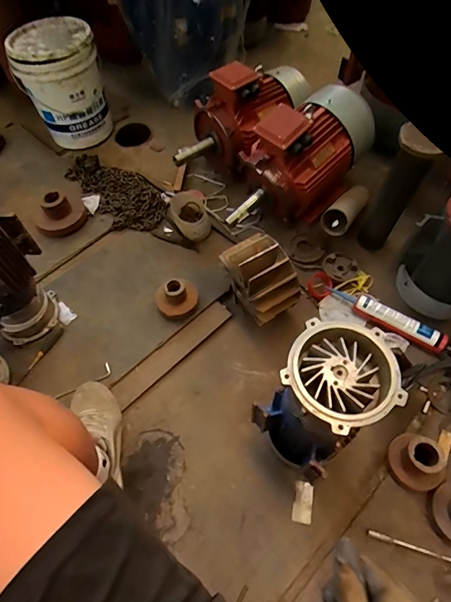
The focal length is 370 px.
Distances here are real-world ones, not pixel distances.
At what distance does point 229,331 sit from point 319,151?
580 millimetres

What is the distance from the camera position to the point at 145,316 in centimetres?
104.9

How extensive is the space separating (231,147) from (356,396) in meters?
0.960

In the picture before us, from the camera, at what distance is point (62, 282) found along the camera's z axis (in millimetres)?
1131

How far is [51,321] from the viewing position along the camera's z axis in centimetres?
102.9

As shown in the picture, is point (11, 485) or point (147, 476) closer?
point (11, 485)

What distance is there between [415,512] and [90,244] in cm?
113.0

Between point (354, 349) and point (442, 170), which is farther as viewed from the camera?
point (442, 170)

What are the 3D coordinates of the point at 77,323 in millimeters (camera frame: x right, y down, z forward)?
(-425, 64, 1068)

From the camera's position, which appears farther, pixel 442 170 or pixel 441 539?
pixel 442 170

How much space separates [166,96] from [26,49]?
0.523m

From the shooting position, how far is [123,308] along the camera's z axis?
1074 millimetres

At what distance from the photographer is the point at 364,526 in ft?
2.647

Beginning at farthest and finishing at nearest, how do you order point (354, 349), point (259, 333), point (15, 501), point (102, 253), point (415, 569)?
point (102, 253)
point (259, 333)
point (415, 569)
point (354, 349)
point (15, 501)

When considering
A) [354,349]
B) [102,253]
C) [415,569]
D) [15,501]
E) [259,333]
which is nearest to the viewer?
[15,501]

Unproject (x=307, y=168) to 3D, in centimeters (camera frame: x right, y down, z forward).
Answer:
(23.7, -38.0, 107.2)

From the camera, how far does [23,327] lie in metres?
0.984

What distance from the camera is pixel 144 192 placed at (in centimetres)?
125.4

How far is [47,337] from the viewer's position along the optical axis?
1.045 m

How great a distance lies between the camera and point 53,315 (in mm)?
1030

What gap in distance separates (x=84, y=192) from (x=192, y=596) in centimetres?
123.6

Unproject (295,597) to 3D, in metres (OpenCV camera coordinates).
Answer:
(0.140, 0.595, 0.750)

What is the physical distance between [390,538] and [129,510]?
660mm
